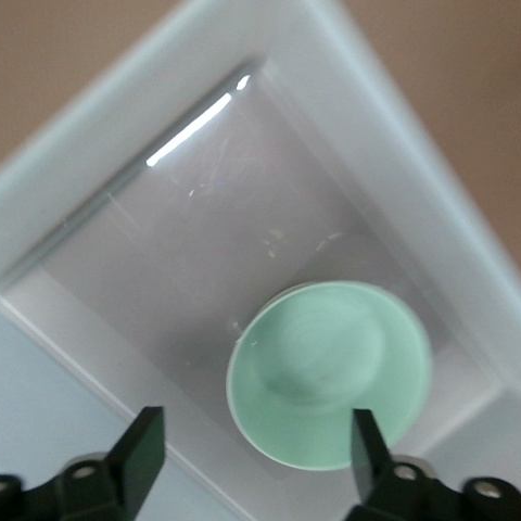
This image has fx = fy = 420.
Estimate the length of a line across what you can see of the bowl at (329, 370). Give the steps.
Physical span: about 11.6 cm
Opposite edges: (329, 281), (329, 470)
Span in the image = 470 - 281 = 189 px
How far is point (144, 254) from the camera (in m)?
0.26
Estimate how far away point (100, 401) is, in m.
0.28
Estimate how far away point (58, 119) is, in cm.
23.3
